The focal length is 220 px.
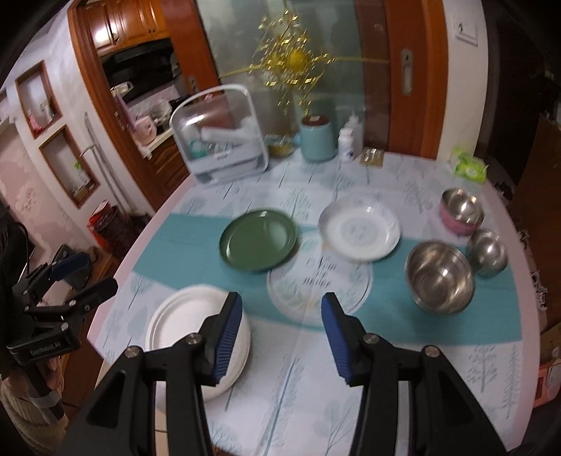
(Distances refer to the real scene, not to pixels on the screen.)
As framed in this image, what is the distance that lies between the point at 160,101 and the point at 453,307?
6.693 feet

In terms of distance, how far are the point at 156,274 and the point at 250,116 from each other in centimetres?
50.5

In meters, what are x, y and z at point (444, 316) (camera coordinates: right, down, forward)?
(0.296, 0.136, 0.290)

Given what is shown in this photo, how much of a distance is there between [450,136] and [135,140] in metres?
1.653

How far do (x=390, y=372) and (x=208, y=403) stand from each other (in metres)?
0.356

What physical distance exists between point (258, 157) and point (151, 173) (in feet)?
3.464

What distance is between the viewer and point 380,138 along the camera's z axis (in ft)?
2.125

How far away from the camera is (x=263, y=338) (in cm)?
34.2

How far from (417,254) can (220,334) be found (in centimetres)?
37.7

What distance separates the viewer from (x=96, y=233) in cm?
108.6

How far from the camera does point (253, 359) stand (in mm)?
320

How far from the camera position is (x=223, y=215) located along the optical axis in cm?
56.5

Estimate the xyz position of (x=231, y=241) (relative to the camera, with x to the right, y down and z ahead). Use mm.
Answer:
(-115, 1, 487)

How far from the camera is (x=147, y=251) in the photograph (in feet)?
1.762

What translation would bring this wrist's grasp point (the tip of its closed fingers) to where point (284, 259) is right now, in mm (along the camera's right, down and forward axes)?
(5, -1, 310)

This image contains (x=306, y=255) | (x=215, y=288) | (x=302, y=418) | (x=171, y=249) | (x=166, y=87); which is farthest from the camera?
(x=166, y=87)

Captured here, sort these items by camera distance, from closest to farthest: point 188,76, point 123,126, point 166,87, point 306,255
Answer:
point 306,255
point 188,76
point 123,126
point 166,87

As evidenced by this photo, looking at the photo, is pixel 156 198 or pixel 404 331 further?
pixel 156 198

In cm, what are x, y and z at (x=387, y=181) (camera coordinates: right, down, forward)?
(30.0, -16.9, 53.7)

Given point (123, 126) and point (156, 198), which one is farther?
point (156, 198)

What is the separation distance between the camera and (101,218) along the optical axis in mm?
1048

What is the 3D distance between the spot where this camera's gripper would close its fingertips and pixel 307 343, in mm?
239

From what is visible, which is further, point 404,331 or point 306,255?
point 306,255

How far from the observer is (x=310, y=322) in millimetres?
347

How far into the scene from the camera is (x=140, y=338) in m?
0.366

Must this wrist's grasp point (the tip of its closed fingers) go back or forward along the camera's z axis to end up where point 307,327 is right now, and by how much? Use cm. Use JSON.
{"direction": "forward", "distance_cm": 21.2}

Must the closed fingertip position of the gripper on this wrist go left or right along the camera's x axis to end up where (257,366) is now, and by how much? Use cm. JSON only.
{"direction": "left", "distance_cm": 4.1}
